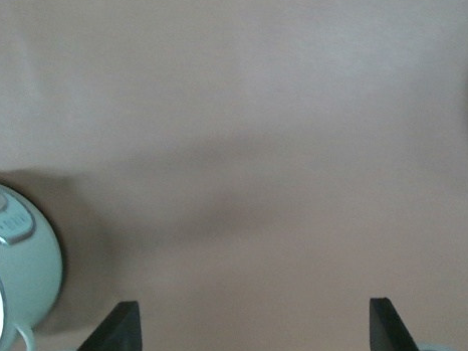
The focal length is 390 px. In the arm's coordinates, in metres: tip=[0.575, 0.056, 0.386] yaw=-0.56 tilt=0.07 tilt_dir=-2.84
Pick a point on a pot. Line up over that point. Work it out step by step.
Pot: pixel (19, 262)
Going straight down, the gripper lands at: (284, 160)
Offset right in the image ≈ -0.321 m
Offset up in the image ≈ -0.107 m
Image right, in the arm's axes = (cos(yaw), sin(yaw)) = (cos(-0.56), sin(-0.56)) = (0.847, -0.531)
Image up, in the arm's axes = (-sin(yaw), cos(yaw)) = (0.531, 0.847)
Move = offset right × image right + offset up × image up = -0.321 × (0.847, -0.531) + (-0.107) × (0.531, 0.847) = (-0.329, 0.080) m
Target = tip + move = (0.575, 0.056) + (-0.329, 0.080) = (0.246, 0.136) m
Distance to move = √((-0.329)² + 0.080²) = 0.339 m
Lined up to begin with (within 0.02 m)? 0.339 ≥ 0.02, so no
